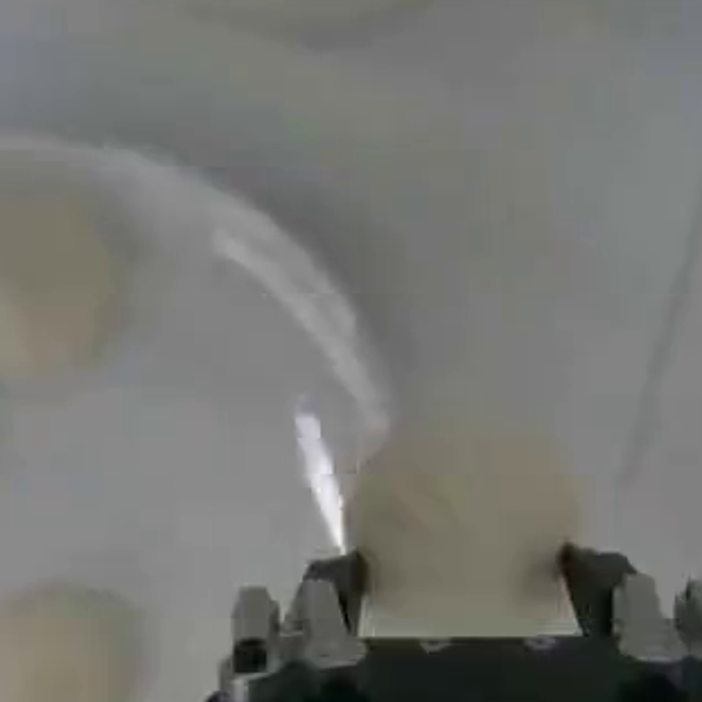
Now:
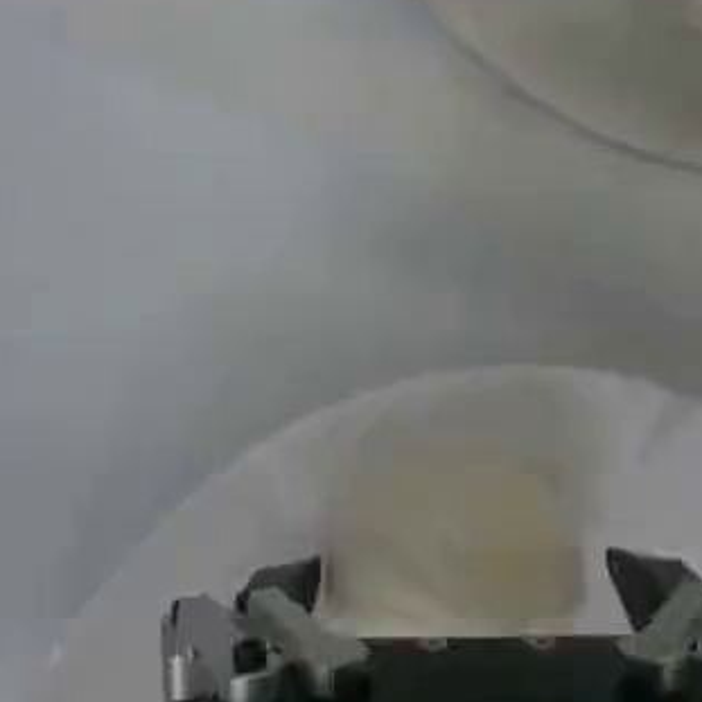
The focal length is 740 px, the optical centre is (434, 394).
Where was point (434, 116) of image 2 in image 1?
out of view
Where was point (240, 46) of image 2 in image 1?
out of view
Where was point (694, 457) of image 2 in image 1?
[210, 207]
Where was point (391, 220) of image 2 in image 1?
out of view
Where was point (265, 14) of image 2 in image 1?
out of view
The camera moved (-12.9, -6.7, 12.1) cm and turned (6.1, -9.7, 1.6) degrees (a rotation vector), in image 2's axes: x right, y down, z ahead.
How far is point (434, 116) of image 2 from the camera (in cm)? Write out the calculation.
Same point in image 1: out of view, so can't triangulate
Depth ≈ 25.2 cm
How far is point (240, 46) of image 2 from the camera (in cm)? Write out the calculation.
Same point in image 1: out of view, so can't triangulate
Depth ≈ 24.1 cm
